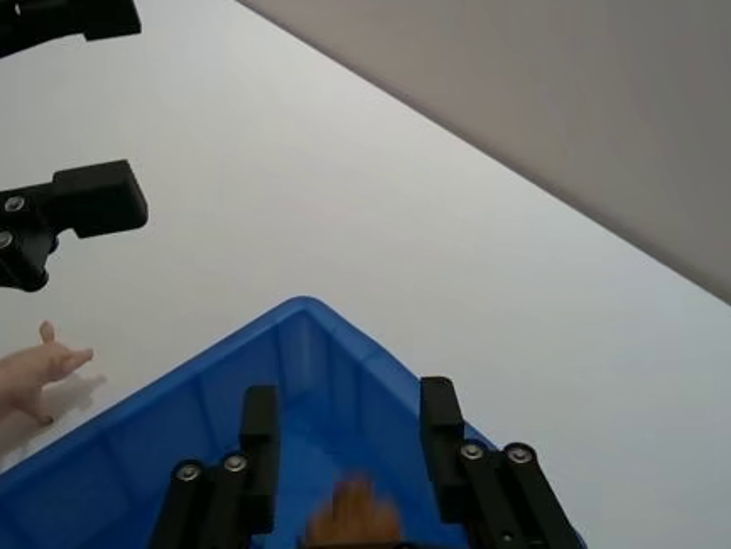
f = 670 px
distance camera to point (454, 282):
44.0cm
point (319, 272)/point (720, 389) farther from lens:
Point (319, 272)
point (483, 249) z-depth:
45.7cm
